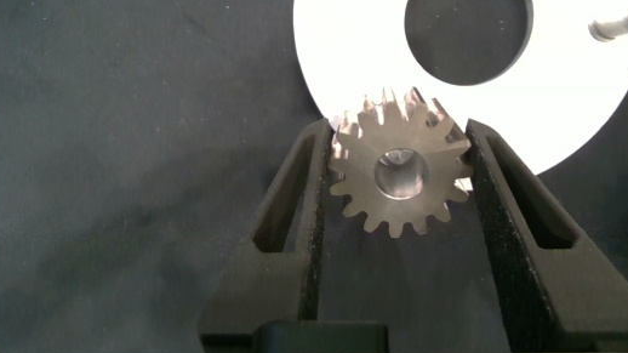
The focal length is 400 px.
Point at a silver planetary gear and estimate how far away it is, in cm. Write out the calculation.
Position in the image: (399, 174)
Edges: (397, 99), (403, 226)
Apparent size = √((403 - 397)² + (226 - 99)²) = 127 px
Actual size ≈ 3.7 cm
Distance from the camera = focal length · actual size / apparent size = 400 · 3.7 / 127 = 11.7 cm
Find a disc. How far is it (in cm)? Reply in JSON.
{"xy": [355, 4], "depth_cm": 15.5}
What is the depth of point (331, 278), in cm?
18.7
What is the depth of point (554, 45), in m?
0.153
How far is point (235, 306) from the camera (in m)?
0.067
